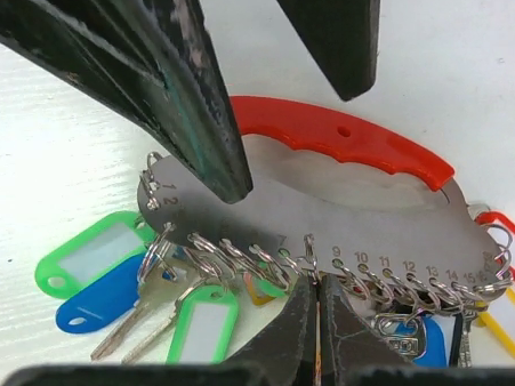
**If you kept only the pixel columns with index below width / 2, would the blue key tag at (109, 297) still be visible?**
yes

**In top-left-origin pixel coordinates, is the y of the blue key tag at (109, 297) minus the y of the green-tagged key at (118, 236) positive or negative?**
positive

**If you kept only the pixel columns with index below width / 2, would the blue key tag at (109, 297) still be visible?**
yes

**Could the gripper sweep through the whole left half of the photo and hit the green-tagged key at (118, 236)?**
yes

